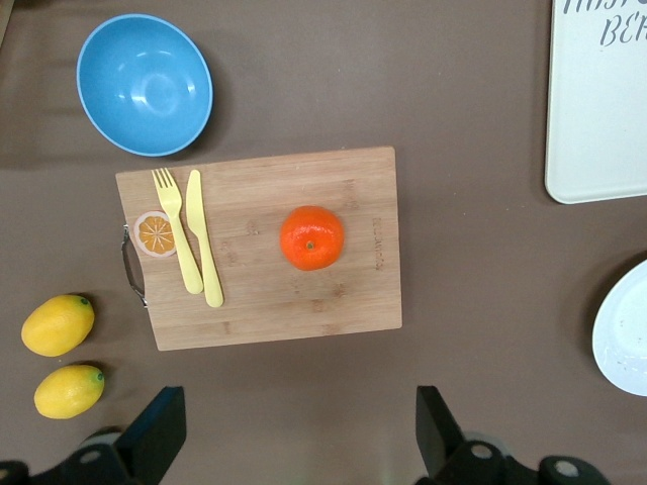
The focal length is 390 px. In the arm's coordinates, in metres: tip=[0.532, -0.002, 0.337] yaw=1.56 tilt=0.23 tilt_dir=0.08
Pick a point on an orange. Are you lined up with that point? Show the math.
Orange: pixel (310, 231)
Where the gripper would land: (311, 226)
Error right in the picture ≈ -0.001 m
Error up in the picture ≈ -0.005 m
Picture right, in the arm's axes = (cos(yaw), sin(yaw)) = (cos(1.56), sin(1.56)) = (0.011, 1.000)
Picture up, in the arm's axes = (-sin(yaw), cos(yaw)) = (-1.000, 0.011)
Move = error right * picture right + error up * picture up = -0.001 * (0.011, 1.000) + (-0.005) * (-1.000, 0.011) = (0.005, -0.001) m
Target = tip + move = (0.532, -0.002) + (0.005, -0.001) = (0.537, -0.003) m
Distance to move = sqrt(0.005^2 + (-0.001)^2) = 0.005 m
Lined up (within 0.02 m)? 0.005 < 0.02, so yes
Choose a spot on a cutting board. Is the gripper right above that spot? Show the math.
Cutting board: pixel (275, 300)
Where the gripper would land: (311, 226)
Error right in the picture ≈ -0.051 m
Error up in the picture ≈ -0.112 m
Picture right, in the arm's axes = (cos(yaw), sin(yaw)) = (cos(1.56), sin(1.56)) = (0.011, 1.000)
Picture up, in the arm's axes = (-sin(yaw), cos(yaw)) = (-1.000, 0.011)
Move = error right * picture right + error up * picture up = -0.051 * (0.011, 1.000) + (-0.112) * (-1.000, 0.011) = (0.111, -0.052) m
Target = tip + move = (0.532, -0.002) + (0.111, -0.052) = (0.643, -0.054) m
Distance to move = sqrt(0.111^2 + (-0.052)^2) = 0.123 m
Lined up (within 0.02 m)? 0.123 >= 0.02, so no
